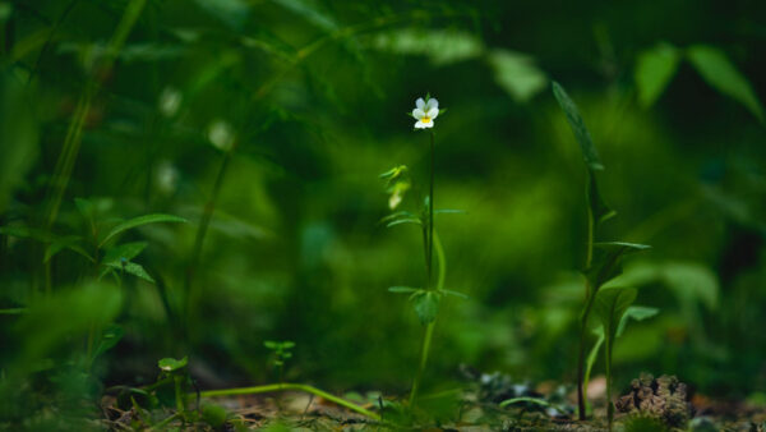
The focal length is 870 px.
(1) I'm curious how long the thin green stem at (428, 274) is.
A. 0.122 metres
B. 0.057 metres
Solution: A
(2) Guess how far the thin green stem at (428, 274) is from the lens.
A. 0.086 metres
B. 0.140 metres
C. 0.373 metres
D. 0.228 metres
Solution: C
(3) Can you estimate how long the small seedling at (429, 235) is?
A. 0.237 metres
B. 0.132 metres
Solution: B
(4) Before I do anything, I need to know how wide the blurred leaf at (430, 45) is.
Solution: 0.021 metres.
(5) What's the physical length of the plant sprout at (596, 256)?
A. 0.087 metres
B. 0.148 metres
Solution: B
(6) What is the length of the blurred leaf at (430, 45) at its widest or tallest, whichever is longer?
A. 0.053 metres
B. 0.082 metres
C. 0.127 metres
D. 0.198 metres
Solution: B
